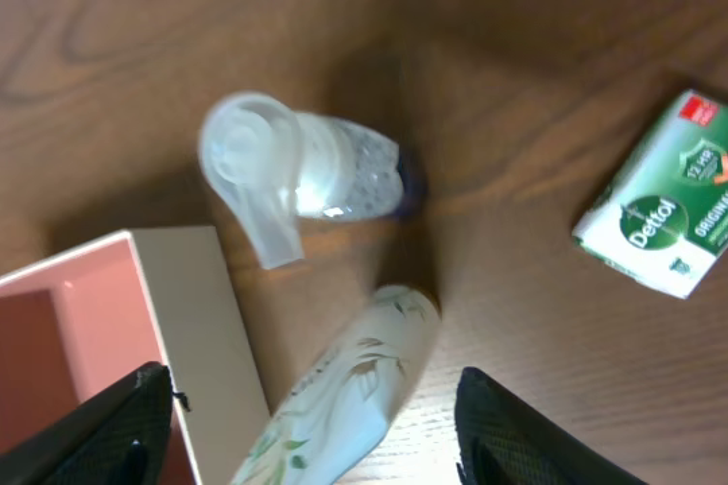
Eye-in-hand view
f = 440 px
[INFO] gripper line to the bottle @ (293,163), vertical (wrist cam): up: 3.6 centimetres
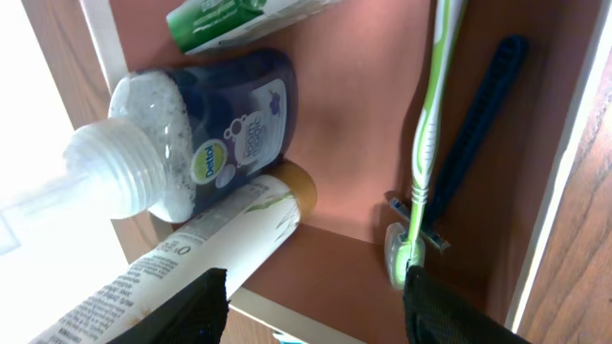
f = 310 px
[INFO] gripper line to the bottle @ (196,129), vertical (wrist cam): up: 2.9 centimetres
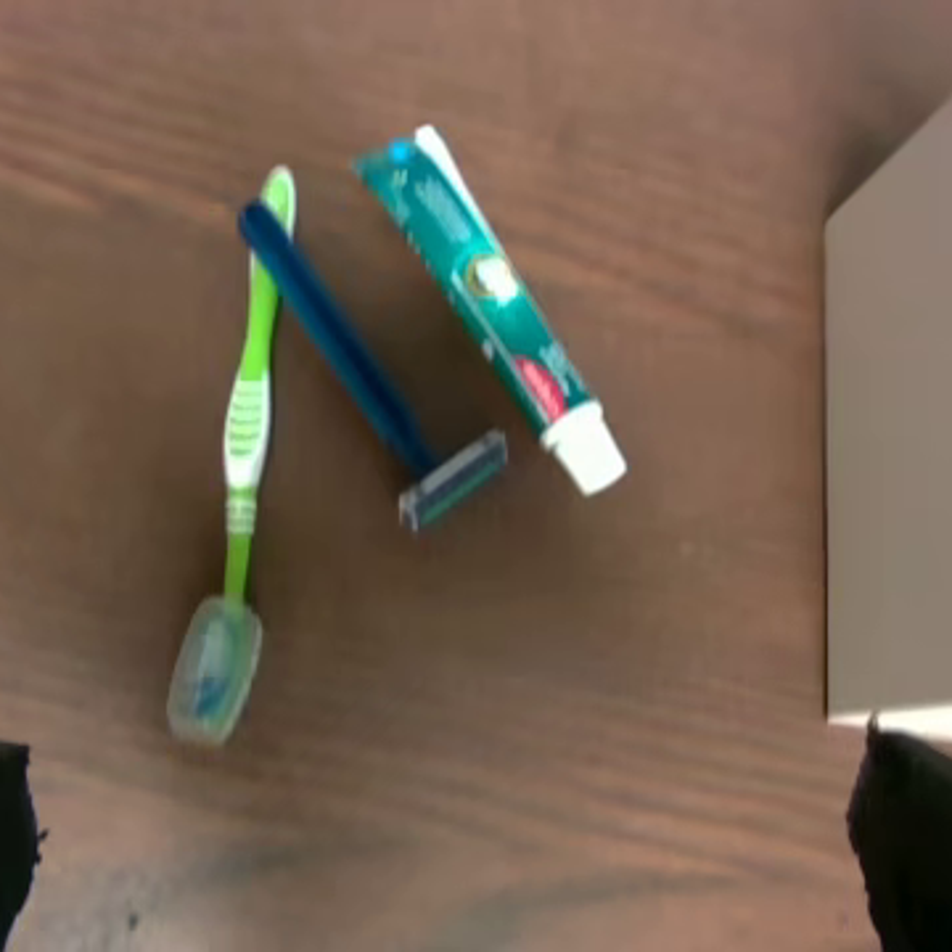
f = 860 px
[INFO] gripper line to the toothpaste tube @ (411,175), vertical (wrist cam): up: 3.5 centimetres
